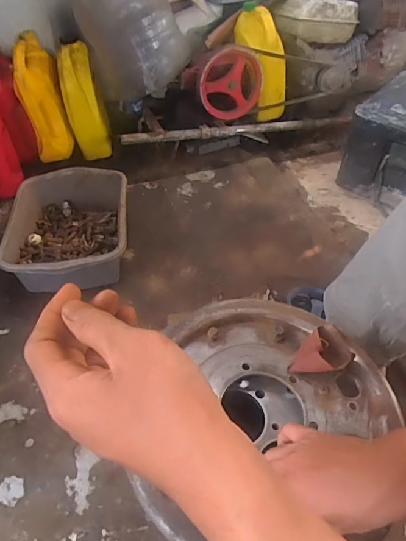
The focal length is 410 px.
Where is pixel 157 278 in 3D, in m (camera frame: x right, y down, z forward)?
(-0.105, 0.019, 0.951)

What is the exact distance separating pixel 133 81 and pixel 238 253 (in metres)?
0.58

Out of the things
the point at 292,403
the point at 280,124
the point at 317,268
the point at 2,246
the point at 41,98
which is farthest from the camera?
the point at 280,124

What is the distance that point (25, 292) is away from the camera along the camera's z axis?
3.001 feet

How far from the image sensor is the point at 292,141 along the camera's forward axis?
139.3cm

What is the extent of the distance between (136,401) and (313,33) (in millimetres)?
1300

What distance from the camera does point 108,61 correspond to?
1.11m

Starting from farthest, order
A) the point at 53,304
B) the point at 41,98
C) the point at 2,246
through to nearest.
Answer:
1. the point at 41,98
2. the point at 2,246
3. the point at 53,304

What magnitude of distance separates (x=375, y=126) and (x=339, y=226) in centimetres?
27.0

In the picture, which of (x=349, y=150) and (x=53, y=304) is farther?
(x=349, y=150)

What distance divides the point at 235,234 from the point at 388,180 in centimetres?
47.7

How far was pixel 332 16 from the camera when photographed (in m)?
1.16

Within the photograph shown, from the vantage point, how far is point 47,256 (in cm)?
87.9

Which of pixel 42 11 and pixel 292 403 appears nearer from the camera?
pixel 292 403

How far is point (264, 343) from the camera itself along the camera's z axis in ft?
1.70

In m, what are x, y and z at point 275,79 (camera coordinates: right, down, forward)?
(0.210, -0.556, 1.192)

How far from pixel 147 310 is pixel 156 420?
71.5cm

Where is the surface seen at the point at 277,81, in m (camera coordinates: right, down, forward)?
(0.217, -0.553, 1.199)

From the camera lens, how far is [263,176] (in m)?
1.22

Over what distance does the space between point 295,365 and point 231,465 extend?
32.7cm

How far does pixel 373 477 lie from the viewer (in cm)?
30.2

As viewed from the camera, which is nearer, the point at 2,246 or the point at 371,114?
the point at 2,246

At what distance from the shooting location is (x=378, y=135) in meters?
1.07
